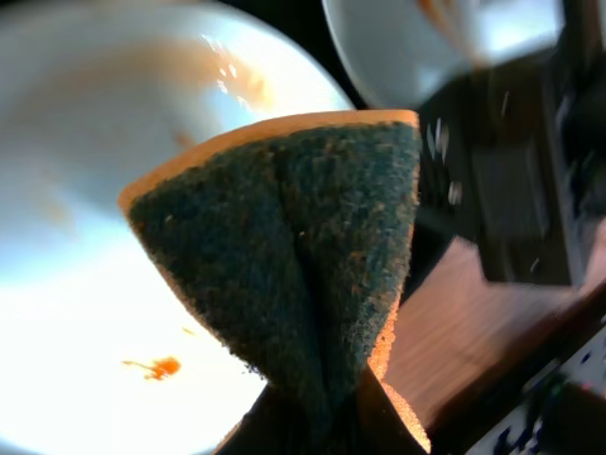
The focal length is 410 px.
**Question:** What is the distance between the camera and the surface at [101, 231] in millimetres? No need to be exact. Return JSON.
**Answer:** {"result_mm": 156}

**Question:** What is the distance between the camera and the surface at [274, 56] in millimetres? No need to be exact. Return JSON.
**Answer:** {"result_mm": 169}

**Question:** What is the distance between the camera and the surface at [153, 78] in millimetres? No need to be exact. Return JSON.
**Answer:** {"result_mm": 153}

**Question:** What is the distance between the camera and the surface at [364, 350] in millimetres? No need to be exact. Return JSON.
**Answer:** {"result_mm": 72}

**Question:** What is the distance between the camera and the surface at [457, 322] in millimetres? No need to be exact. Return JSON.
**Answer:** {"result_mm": 282}

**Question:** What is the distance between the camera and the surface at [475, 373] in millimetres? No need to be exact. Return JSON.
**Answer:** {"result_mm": 305}

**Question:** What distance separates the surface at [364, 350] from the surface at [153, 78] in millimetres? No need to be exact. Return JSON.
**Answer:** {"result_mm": 129}

